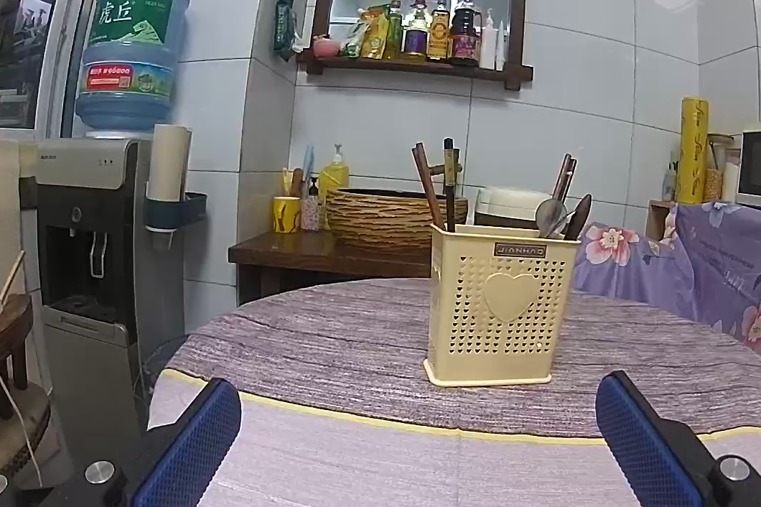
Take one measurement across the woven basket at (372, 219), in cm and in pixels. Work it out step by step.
True span ≈ 14.2 cm
Edge pixels: (376, 249), (381, 190)
Apparent span = √((381 - 376)² + (249 - 190)²) = 59 px
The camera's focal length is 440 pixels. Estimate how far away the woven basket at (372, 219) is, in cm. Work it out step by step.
Distance from the camera = focal length × true span / apparent span = 440 × 14.2 / 59 = 105.9 cm
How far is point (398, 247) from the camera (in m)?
1.063
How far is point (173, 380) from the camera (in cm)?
36.4
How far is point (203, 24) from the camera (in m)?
0.966
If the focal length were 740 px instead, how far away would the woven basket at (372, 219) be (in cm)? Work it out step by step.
Distance from the camera = focal length × true span / apparent span = 740 × 14.2 / 59 = 178.1 cm
